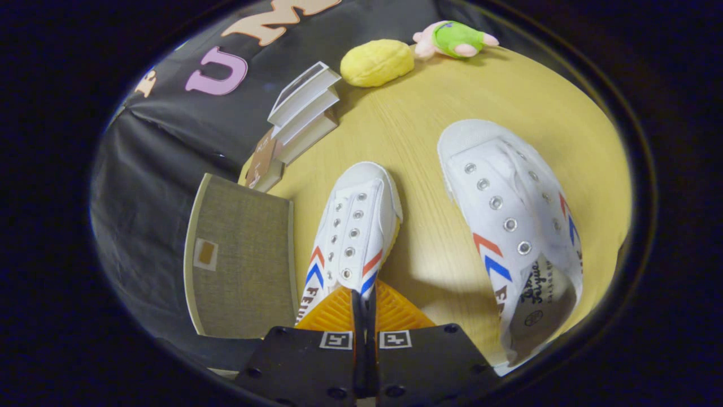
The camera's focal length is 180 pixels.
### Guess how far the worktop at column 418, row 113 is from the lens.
Approximately 22.5 centimeters

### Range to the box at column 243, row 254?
Approximately 20.7 centimeters

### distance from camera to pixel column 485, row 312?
Approximately 11.8 centimeters

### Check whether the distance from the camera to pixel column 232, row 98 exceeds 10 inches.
Yes

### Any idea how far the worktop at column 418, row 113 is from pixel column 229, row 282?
Approximately 36.6 centimeters

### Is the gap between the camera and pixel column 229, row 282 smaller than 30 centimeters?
Yes

